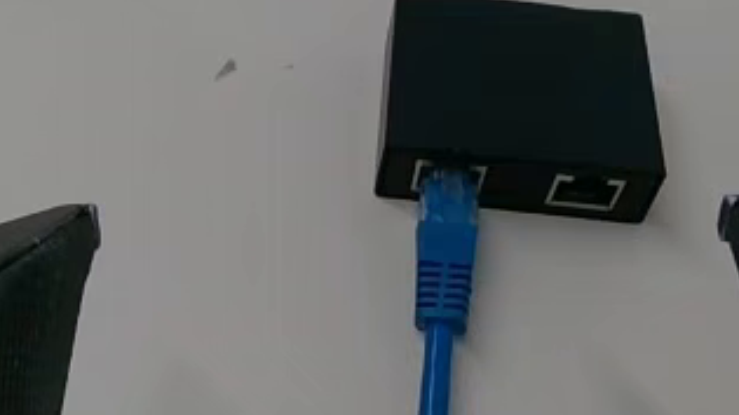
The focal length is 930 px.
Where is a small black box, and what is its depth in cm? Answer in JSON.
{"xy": [531, 94], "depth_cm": 18.8}
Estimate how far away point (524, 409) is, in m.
0.161
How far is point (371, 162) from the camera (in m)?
0.197
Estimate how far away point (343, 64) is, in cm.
21.4
